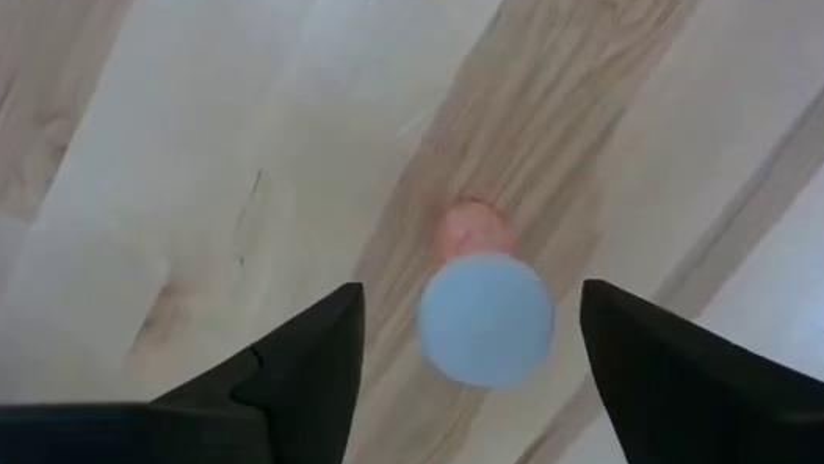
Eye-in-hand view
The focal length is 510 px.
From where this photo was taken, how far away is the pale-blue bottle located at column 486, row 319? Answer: roughly 0.098 meters
